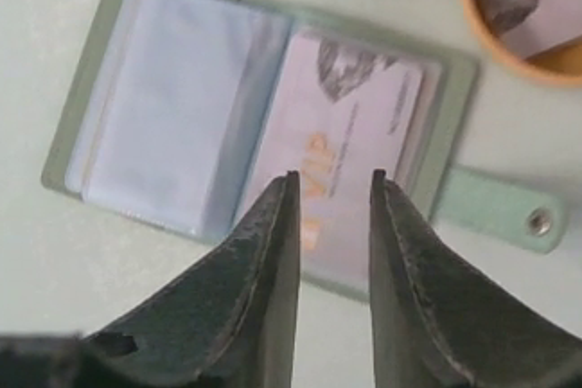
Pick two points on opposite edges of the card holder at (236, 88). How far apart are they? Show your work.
Actual size ≈ 20.9 cm
Edges: (80, 64), (564, 226)
Apparent size = sqrt((564 - 80)^2 + (226 - 64)^2) = 510 px
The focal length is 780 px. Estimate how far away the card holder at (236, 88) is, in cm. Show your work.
Distance = focal length * actual size / apparent size = 780 * 20.9 / 510 = 32.0 cm
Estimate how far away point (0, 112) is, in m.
0.338
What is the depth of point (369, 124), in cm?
30.5
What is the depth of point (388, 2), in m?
0.314
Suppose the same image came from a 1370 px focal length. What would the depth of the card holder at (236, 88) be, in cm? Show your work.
Distance = focal length * actual size / apparent size = 1370 * 20.9 / 510 = 56.1 cm
